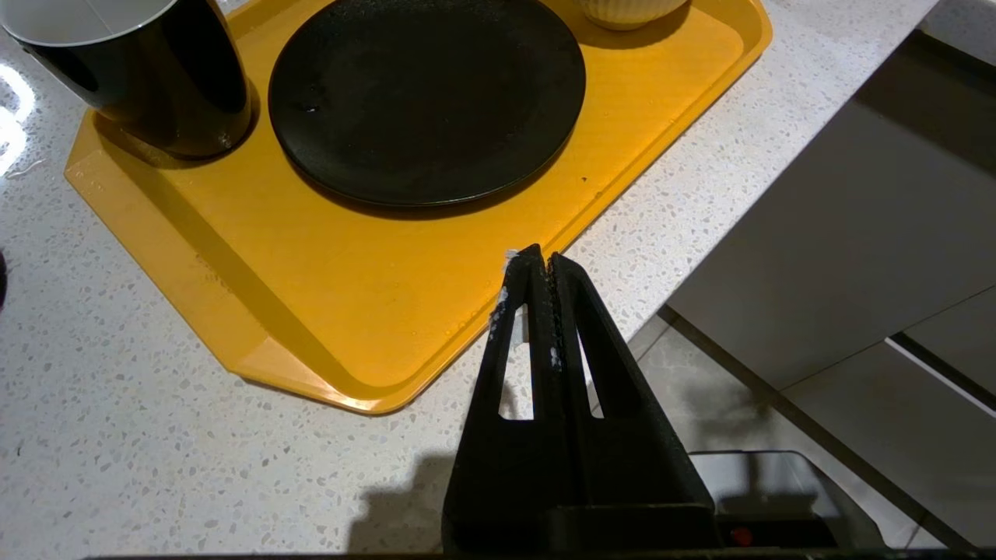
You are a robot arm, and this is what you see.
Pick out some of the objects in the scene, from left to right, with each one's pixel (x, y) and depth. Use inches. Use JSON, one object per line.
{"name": "black mug", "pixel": [170, 73], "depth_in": 10.6}
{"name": "yellow tray", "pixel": [294, 288], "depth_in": 11.7}
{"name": "black plate", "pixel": [391, 103], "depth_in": 13.4}

